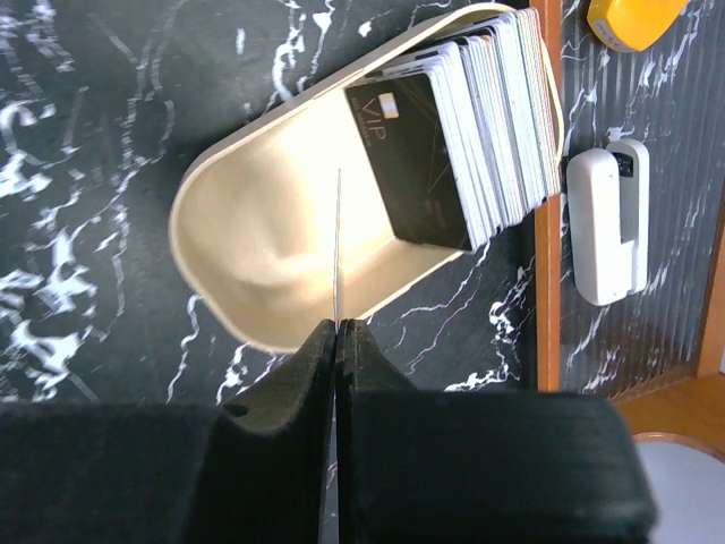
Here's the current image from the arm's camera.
How far is the spot at pixel (538, 373) from where the picture was taken (centimeters)? Format: JSON
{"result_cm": 32.0}
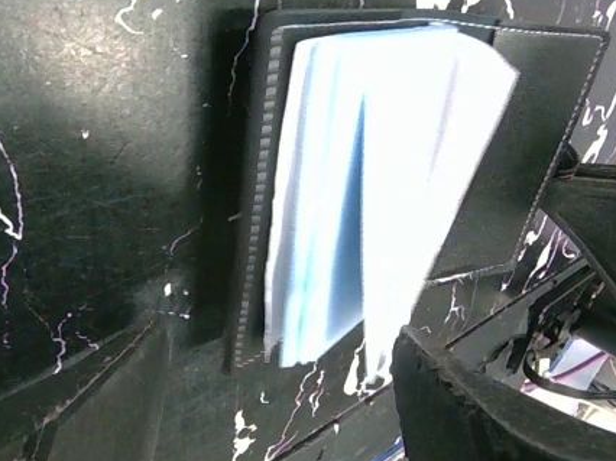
How far is the spot at pixel (430, 383) from where the picture was taken (centimeters)? Format: JSON
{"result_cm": 11.2}
